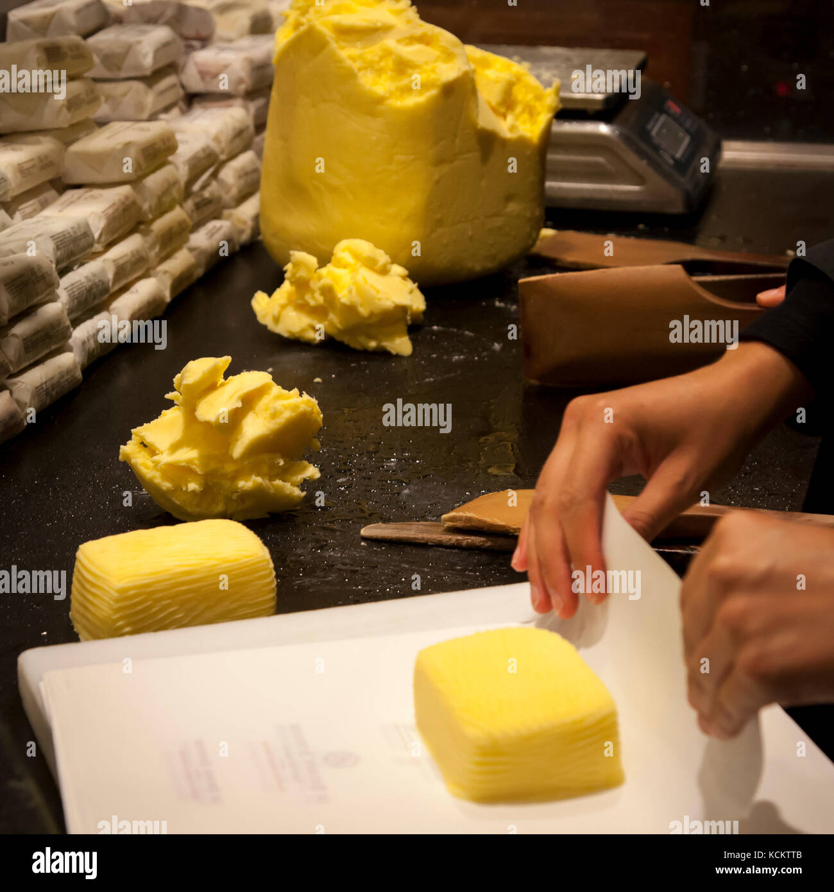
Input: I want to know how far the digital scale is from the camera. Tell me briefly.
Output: Estimated at 1.407 meters.
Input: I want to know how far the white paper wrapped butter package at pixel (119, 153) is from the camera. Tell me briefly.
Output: Estimated at 1.144 meters.
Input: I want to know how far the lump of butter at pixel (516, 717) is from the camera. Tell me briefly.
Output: Estimated at 0.700 meters.
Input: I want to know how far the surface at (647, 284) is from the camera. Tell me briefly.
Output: Estimated at 1.061 meters.
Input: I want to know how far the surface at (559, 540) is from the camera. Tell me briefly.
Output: Estimated at 0.766 meters.
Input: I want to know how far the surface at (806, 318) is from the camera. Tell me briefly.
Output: Estimated at 0.837 meters.
